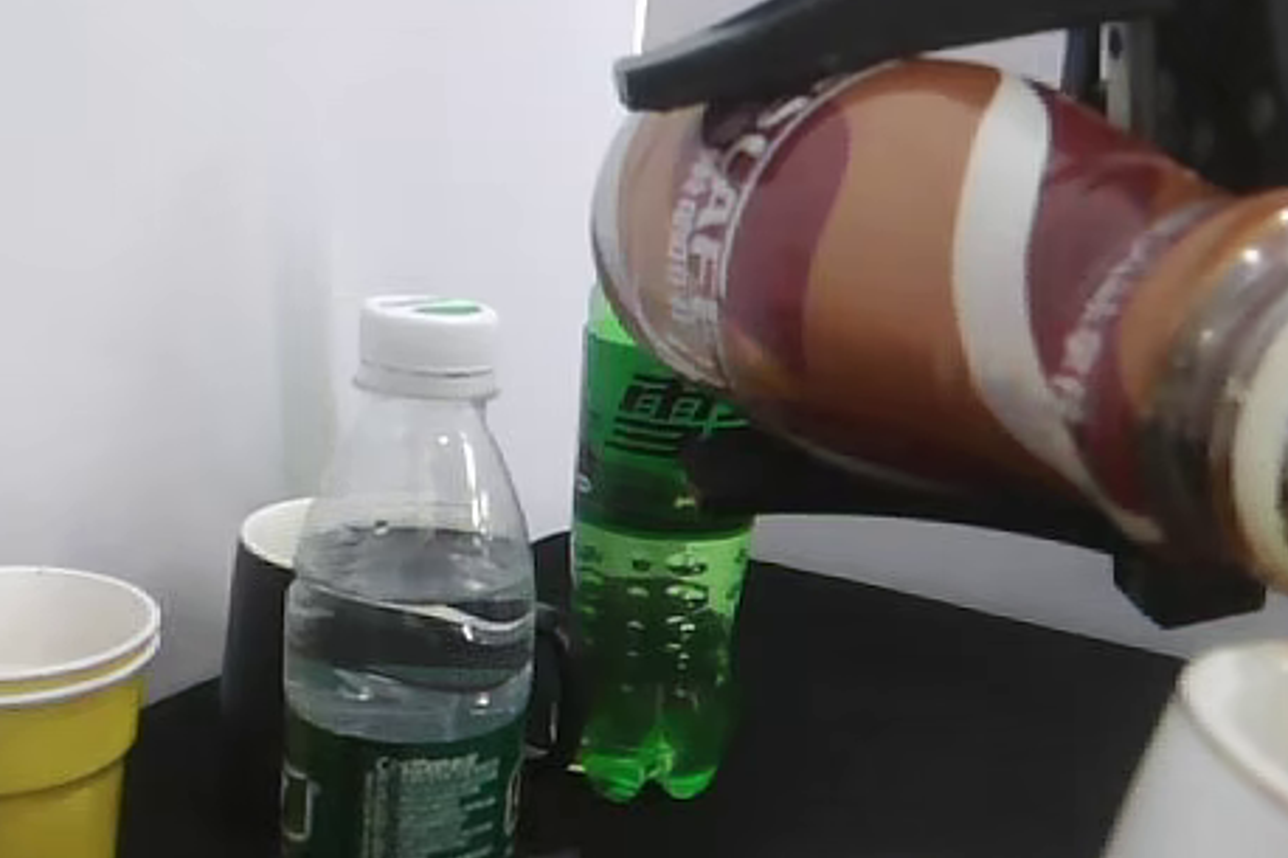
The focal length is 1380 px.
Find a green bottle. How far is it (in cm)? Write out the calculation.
Location: (656, 594)
Endpoints: (569, 544), (748, 558)
Apparent span = sqrt((748 - 569)**2 + (558 - 544)**2) = 180 px
Physical span ~ 6.3 cm
Depth = focal length * physical span / apparent span = 1380 * 6.3 / 180 = 48.3 cm
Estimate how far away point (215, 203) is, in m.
0.48
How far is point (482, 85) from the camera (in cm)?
61.5
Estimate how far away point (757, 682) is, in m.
0.58
